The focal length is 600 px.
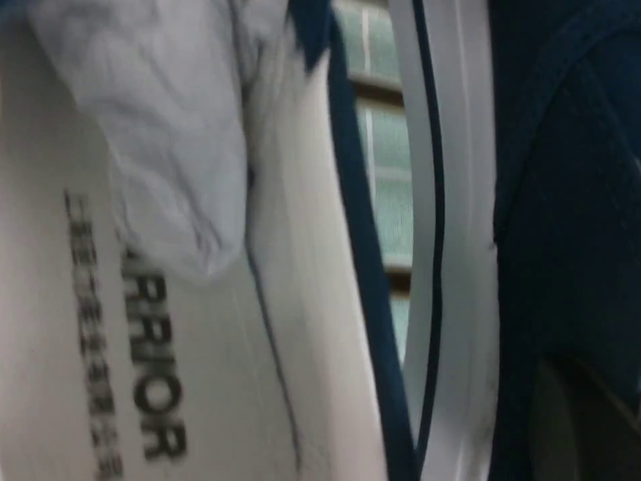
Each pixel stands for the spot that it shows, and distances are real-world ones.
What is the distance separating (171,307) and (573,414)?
7.7 cm

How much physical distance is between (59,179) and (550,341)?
0.320 feet

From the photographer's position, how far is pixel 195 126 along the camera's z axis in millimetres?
121

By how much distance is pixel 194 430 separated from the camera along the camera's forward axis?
0.119 m

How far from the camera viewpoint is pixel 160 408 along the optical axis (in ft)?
0.386

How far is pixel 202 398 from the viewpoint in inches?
4.78

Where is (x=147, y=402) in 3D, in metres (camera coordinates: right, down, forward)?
(-0.033, 0.031, 0.117)

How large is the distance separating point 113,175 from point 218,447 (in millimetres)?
58

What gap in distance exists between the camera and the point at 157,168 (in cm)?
12.3

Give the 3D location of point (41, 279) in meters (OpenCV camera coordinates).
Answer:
(-0.051, 0.007, 0.115)

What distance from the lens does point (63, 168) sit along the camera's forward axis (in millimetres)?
121

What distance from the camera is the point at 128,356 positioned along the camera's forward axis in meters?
0.118

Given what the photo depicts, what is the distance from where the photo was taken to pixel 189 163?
0.404 ft

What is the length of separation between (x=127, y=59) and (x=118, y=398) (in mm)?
64

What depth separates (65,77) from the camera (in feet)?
0.397

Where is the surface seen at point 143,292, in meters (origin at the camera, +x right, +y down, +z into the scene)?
(-0.035, 0.010, 0.122)
